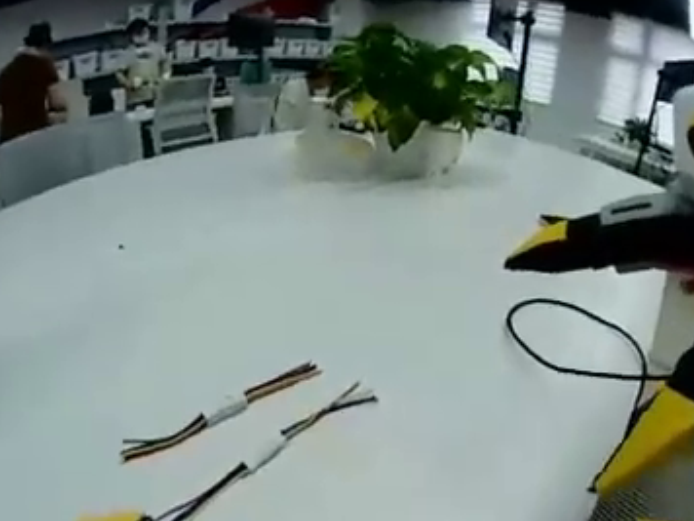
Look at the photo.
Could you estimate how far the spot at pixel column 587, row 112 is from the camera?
4035 mm
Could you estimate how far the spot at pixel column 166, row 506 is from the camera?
195 mm
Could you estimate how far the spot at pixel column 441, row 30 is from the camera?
5102 mm
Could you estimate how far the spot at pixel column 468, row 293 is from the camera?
425 mm
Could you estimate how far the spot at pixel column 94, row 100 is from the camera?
3717 mm
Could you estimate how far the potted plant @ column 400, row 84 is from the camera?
725 mm
